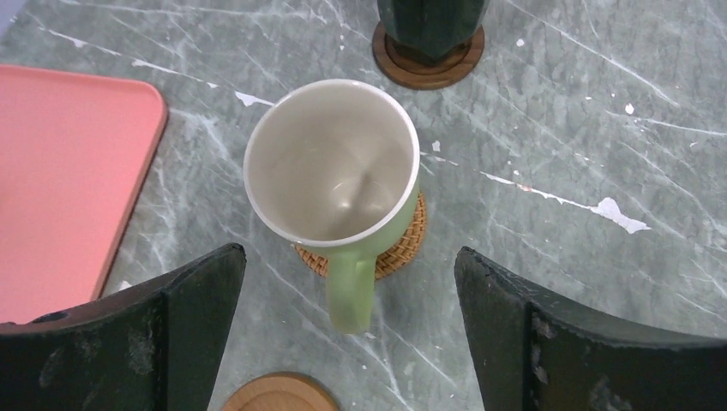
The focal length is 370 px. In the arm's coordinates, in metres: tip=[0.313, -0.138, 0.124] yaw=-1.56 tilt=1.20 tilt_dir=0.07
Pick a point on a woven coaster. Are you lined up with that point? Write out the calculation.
Woven coaster: pixel (394, 259)
Going straight down, the gripper lands at: (355, 258)
Error right in the image ~ 0.011 m
Error up in the image ~ 0.015 m
Image right, in the arm's axes = (cos(yaw), sin(yaw)) = (cos(-1.56), sin(-1.56)) = (0.011, -1.000)
Image up, in the arm's axes = (-sin(yaw), cos(yaw)) = (1.000, 0.011)
Move = error right * image right + error up * image up = 0.011 * (0.011, -1.000) + 0.015 * (1.000, 0.011) = (0.015, -0.011) m
New position = tip + move = (0.313, -0.138) + (0.015, -0.011) = (0.328, -0.149) m
Length of the move = sqrt(0.015**2 + (-0.011)**2) = 0.019 m
Lined up (within 0.02 m)? 0.019 < 0.02, so yes
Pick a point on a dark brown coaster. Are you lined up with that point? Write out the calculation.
Dark brown coaster: pixel (412, 74)
Going straight down, the gripper lands at: (355, 258)
Error right in the image ~ 0.029 m
Error up in the image ~ 0.160 m
Image right, in the arm's axes = (cos(yaw), sin(yaw)) = (cos(-1.56), sin(-1.56)) = (0.011, -1.000)
Image up, in the arm's axes = (-sin(yaw), cos(yaw)) = (1.000, 0.011)
Move = error right * image right + error up * image up = 0.029 * (0.011, -1.000) + 0.160 * (1.000, 0.011) = (0.160, -0.027) m
New position = tip + move = (0.313, -0.138) + (0.160, -0.027) = (0.473, -0.165) m
Length of the move = sqrt(0.160**2 + (-0.027)**2) = 0.162 m
Lined up (within 0.02 m)? 0.162 >= 0.02, so no
